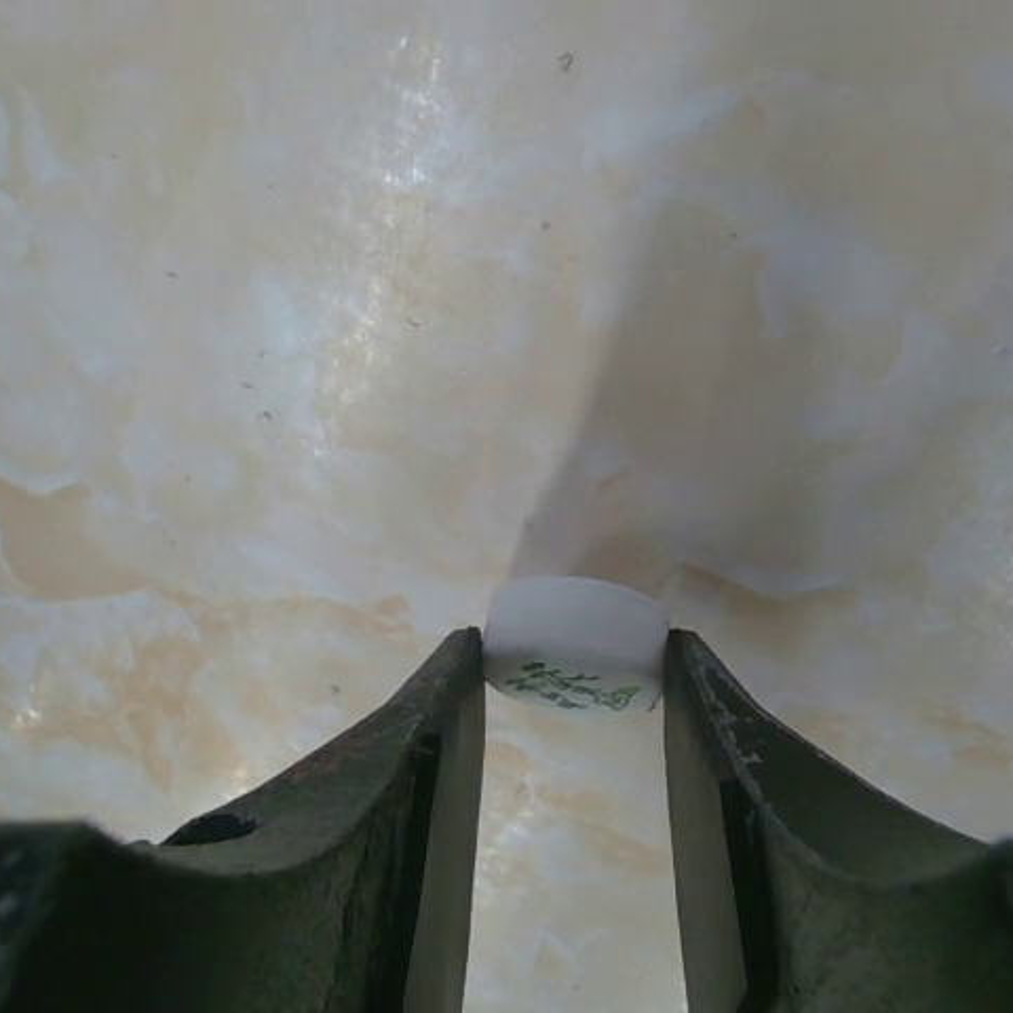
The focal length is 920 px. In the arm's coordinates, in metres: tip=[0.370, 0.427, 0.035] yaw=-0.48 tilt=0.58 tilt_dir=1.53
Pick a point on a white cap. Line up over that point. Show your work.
White cap: at (572, 632)
Going straight down, the gripper lands at: (577, 638)
Gap right in the image ≈ 0.003 m
Gap up in the image ≈ 0.007 m
Image right, in the arm's axes = (cos(yaw), sin(yaw)) = (cos(-0.48), sin(-0.48)) = (0.887, -0.462)
Image up, in the arm's axes = (-sin(yaw), cos(yaw)) = (0.462, 0.887)
Move = gap right · image right + gap up · image up = 0.003 · (0.887, -0.462) + 0.007 · (0.462, 0.887) = (0.006, 0.005) m
New position = tip + move = (0.370, 0.427) + (0.006, 0.005) = (0.376, 0.432) m
Distance to move = √(0.006² + 0.005²) = 0.008 m
Lined up before the move (within 0.02 m)? 0.008 < 0.02, so yes
